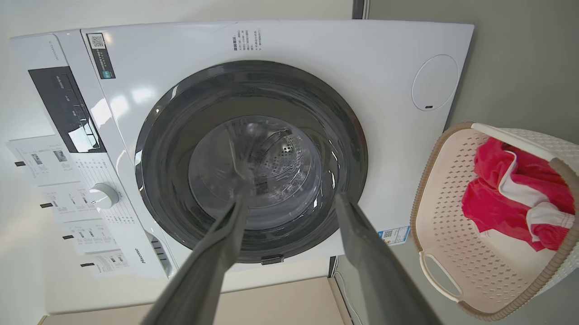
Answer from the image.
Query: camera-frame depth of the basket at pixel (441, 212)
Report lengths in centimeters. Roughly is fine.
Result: 44 centimeters
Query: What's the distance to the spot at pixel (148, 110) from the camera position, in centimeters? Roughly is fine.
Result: 39 centimeters
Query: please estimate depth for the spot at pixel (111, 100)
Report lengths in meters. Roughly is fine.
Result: 0.38 meters
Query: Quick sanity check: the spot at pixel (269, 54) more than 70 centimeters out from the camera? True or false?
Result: False
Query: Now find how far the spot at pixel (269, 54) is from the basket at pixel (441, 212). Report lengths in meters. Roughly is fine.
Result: 0.44 meters
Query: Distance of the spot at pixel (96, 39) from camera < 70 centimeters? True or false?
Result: True
